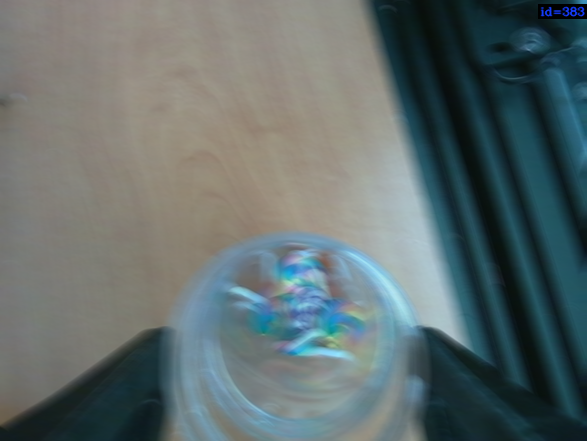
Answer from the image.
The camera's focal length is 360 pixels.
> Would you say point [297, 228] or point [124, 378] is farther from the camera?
point [297, 228]
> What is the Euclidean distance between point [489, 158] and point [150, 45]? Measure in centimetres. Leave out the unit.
24.2
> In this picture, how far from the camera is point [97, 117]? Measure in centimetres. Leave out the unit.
24.6
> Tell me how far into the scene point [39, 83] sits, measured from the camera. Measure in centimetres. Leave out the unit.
25.1
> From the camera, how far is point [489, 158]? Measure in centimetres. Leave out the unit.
22.8
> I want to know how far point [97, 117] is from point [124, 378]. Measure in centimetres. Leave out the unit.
22.8
